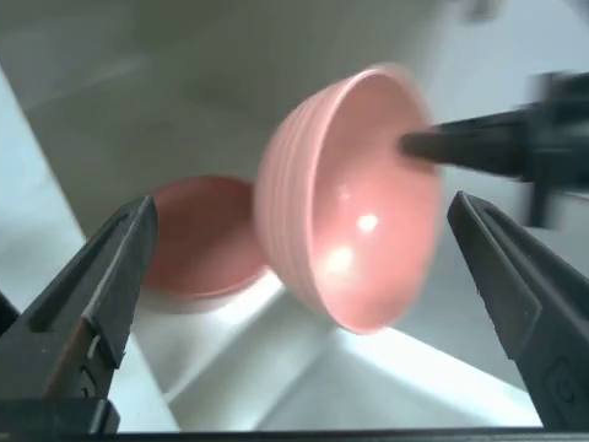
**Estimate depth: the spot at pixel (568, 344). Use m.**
Approx. 0.082 m

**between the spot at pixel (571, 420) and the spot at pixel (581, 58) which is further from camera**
The spot at pixel (581, 58)

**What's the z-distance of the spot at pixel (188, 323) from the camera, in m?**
Approx. 0.362 m

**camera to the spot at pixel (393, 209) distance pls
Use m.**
Approx. 0.291 m

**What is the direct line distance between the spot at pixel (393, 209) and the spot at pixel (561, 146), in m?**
Approx. 0.116 m

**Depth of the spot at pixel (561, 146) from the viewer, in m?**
Approx. 0.191 m

